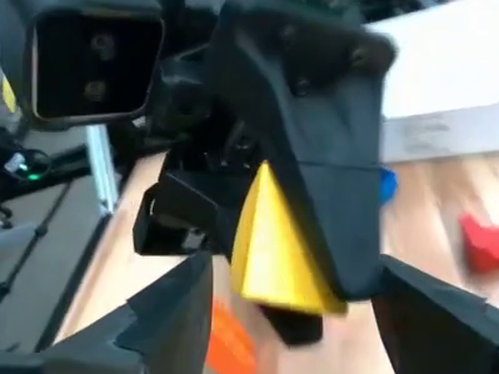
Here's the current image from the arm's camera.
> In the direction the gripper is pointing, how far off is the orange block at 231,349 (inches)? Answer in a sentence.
Projected onto the approach axis, the distance from the fingertips to the orange block at 231,349 comes to 4.6 inches.
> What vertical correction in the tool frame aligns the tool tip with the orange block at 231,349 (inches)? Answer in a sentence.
The up/down move of the end effector in its own frame that lines it up with the orange block at 231,349 is 5.0 inches down.
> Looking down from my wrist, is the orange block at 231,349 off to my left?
yep
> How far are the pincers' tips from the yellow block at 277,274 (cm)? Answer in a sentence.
The yellow block at 277,274 lies roughly 0.8 centimeters from the fingertips.
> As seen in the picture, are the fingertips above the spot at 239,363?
Yep.
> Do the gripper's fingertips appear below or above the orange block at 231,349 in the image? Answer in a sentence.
In the image, the gripper's fingertips are above the orange block at 231,349.
